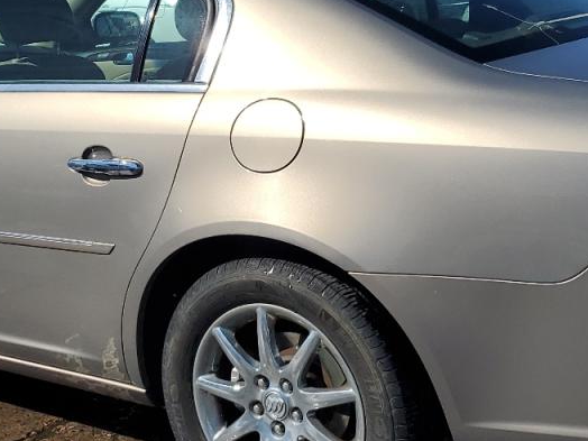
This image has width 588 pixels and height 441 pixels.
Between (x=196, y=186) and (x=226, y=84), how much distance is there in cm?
27

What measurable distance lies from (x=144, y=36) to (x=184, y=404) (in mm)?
1005

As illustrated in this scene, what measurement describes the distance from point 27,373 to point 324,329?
1160 mm

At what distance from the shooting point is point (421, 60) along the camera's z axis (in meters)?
2.61

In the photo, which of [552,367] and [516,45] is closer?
[552,367]

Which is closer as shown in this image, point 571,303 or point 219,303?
point 571,303

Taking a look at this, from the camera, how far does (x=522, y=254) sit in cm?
235

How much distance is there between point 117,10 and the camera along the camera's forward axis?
315 centimetres

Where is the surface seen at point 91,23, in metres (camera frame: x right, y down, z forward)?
(-0.59, -0.58, 3.22)

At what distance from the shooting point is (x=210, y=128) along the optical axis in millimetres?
2764

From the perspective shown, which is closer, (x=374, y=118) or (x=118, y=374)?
(x=374, y=118)

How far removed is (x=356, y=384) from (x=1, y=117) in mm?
1328

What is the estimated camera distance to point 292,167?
261 cm

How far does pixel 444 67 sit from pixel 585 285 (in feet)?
2.01

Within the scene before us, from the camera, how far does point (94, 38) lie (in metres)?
3.19

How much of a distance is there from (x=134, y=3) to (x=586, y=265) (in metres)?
1.51

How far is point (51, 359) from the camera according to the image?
3.21 meters

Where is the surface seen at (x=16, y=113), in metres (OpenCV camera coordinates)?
(-0.79, -0.30, 3.15)

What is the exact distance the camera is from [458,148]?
242cm

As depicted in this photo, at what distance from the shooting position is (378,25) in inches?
107

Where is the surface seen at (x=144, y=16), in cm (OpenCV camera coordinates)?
(-42, -57, 308)
